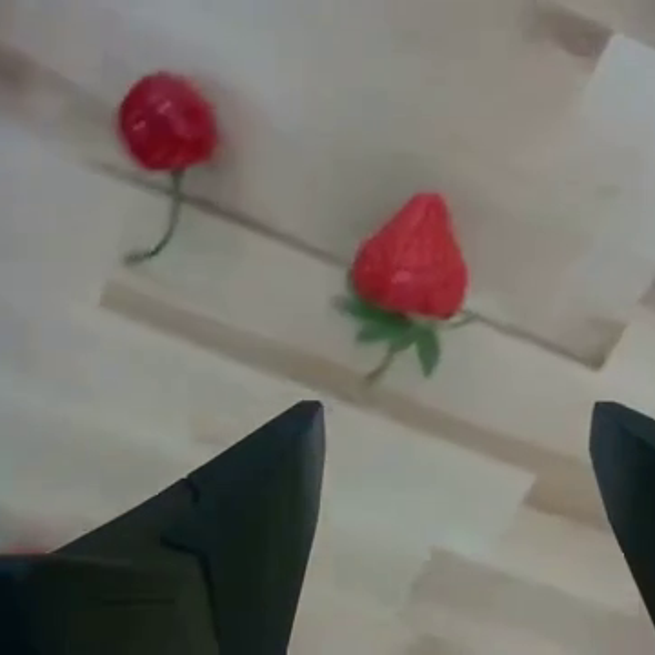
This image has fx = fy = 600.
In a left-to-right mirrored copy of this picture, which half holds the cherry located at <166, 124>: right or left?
right

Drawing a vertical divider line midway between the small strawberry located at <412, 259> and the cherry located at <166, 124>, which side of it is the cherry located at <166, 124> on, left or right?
left

